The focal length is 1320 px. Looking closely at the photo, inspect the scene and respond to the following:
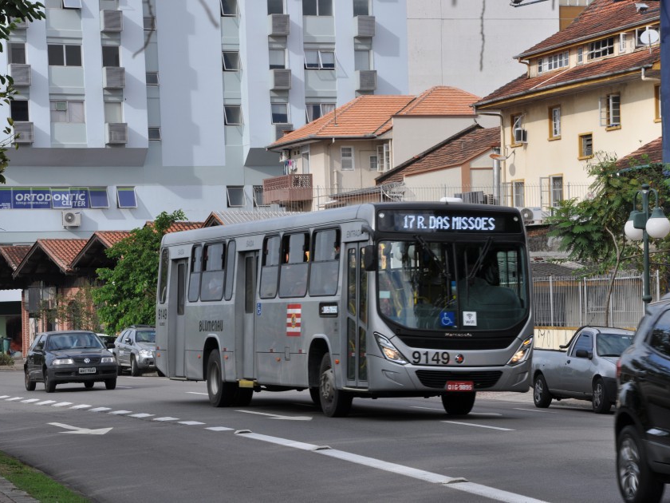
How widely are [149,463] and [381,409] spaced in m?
8.31

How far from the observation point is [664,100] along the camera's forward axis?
35271 millimetres

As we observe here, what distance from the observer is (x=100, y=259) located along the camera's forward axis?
65457 mm

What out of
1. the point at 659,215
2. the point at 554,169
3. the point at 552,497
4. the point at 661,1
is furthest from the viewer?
the point at 554,169

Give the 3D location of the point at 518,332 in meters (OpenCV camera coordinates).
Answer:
(2.66, 1.17, 19.13)

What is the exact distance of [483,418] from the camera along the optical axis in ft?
64.8

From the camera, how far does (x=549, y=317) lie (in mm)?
35152

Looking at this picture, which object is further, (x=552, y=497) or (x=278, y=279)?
(x=278, y=279)

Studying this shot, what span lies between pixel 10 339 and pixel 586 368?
202 ft

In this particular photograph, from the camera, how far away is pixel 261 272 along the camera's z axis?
22.5m

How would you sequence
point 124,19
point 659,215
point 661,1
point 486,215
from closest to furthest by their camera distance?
point 486,215 < point 659,215 < point 661,1 < point 124,19

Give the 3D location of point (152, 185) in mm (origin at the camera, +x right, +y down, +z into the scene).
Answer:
(-10887, -3931, 79200)

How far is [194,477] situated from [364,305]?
6193 millimetres

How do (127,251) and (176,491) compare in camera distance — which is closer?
(176,491)

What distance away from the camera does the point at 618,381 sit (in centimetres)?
1052

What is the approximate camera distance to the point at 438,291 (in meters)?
18.9

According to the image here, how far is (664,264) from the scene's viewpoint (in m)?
30.5

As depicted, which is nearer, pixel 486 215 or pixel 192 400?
pixel 486 215

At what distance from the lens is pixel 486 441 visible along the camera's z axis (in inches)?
617

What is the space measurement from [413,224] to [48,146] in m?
58.3

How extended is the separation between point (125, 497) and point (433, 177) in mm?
51841

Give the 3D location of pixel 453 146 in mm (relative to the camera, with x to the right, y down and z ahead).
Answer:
(5963, -5280, 66558)

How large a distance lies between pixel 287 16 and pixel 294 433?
6365 centimetres
